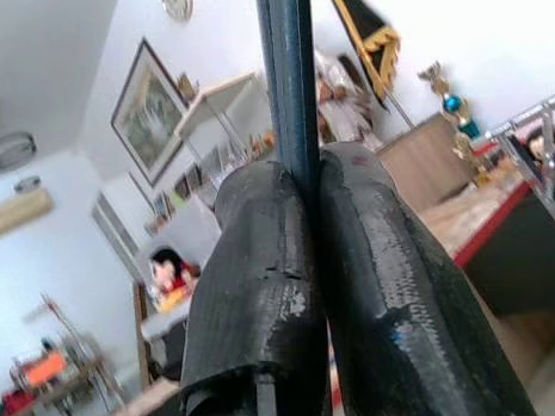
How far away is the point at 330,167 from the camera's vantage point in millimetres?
83

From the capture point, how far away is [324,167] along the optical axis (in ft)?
0.280

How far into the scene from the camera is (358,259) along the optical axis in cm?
6.5

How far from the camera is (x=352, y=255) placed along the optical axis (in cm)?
6.6

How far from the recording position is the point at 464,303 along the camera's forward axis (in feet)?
0.215

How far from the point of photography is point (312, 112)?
91mm

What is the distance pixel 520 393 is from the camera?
66 mm

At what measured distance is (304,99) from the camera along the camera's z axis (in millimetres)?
86
